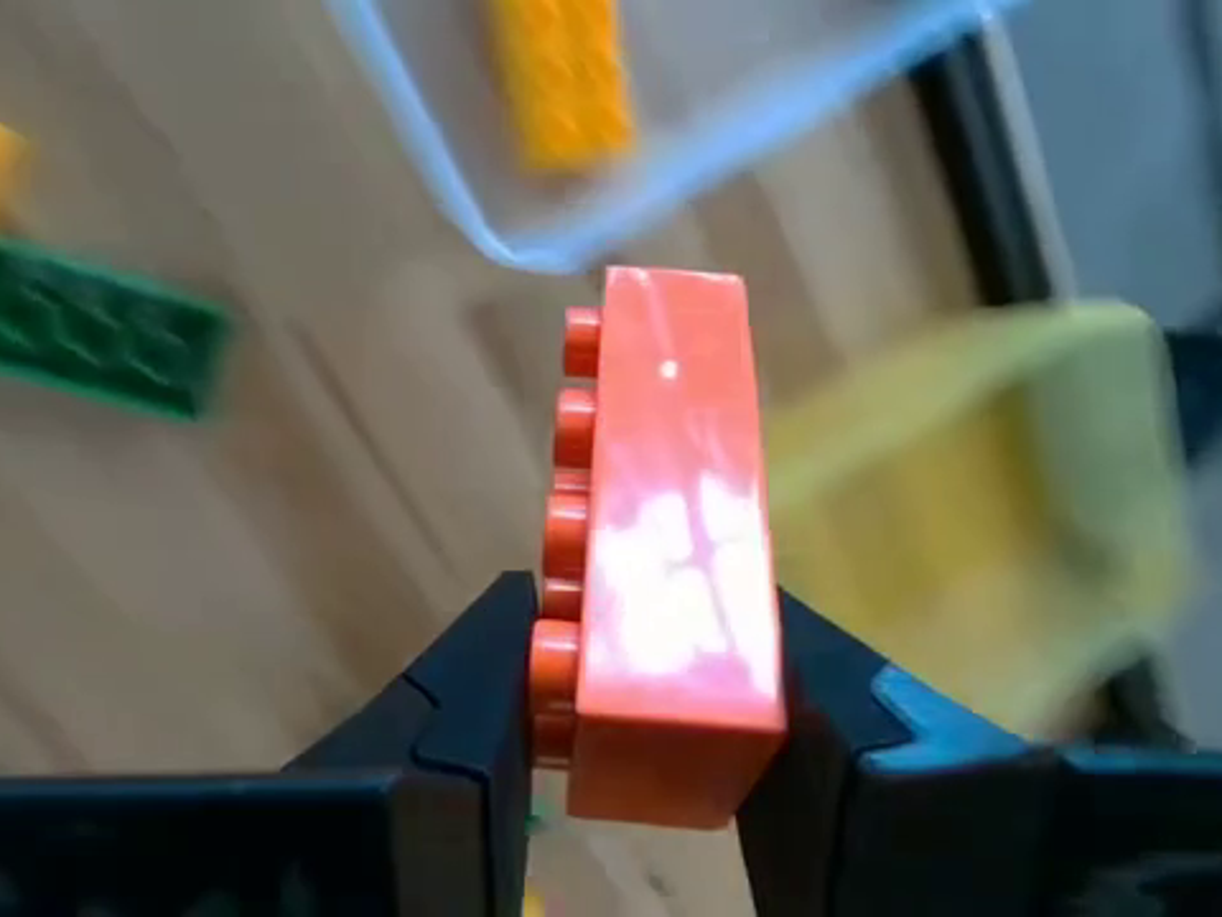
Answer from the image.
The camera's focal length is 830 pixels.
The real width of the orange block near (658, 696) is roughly 2 cm.
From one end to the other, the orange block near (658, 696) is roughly 6 cm.
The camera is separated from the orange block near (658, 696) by 7 cm.
